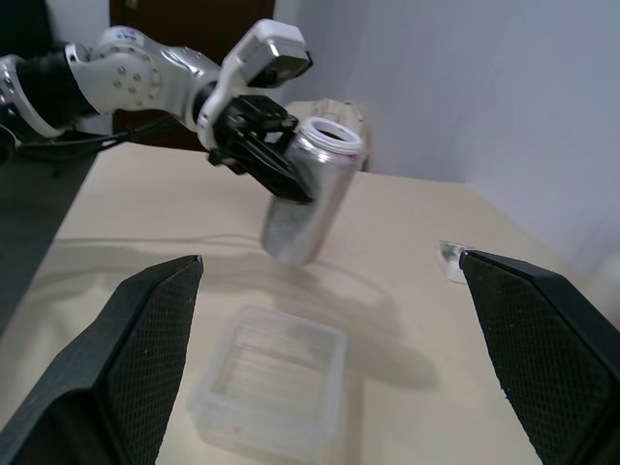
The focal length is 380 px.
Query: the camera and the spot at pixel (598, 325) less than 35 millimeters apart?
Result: No.
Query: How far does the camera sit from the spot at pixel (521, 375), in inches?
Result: 2.9 inches.
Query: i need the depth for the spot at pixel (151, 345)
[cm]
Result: 6.9 centimeters.
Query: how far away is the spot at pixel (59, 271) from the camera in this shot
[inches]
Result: 15.1 inches.
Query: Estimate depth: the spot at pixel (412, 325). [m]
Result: 0.440 meters.
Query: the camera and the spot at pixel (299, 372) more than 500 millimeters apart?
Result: No.
